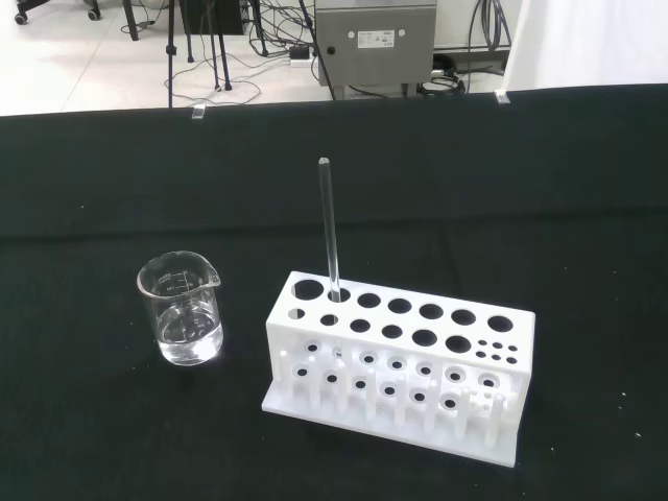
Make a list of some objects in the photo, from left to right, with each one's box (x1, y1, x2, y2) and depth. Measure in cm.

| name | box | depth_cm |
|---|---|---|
| glass beaker | [137, 250, 223, 365] | 65.0 |
| white test tube rack | [262, 272, 534, 467] | 55.1 |
| gray metal box | [315, 0, 436, 86] | 246.2 |
| glass stirring rod | [318, 158, 341, 303] | 47.2 |

